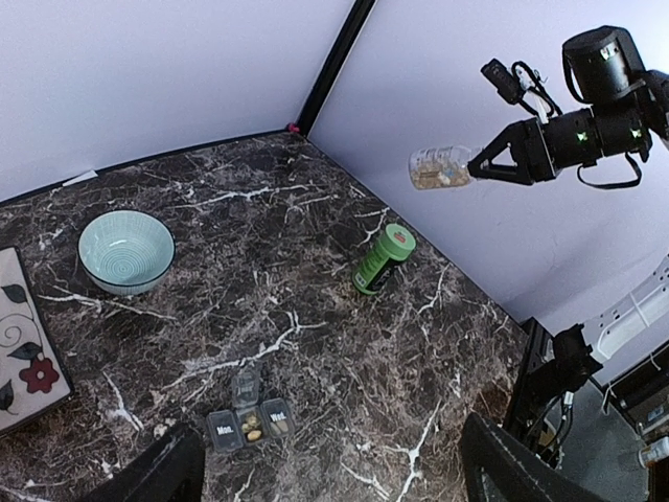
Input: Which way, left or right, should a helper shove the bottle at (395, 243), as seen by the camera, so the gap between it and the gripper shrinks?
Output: left
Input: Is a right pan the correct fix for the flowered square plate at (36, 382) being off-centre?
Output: no
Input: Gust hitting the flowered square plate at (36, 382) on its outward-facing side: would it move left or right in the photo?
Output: right
